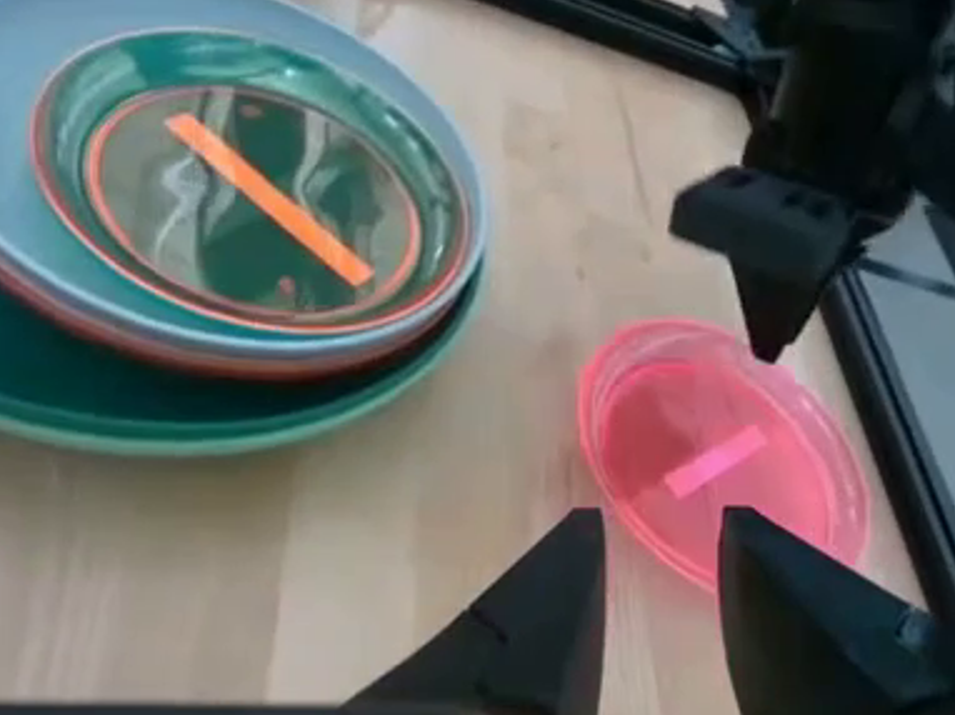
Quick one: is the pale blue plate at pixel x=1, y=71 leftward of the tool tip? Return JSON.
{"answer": true}
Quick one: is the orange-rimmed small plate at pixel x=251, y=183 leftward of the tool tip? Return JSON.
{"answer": true}
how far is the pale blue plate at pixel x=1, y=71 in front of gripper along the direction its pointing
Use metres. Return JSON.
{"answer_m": 0.202}
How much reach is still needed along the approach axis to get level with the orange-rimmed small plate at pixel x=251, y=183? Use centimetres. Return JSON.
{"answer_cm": 22.6}
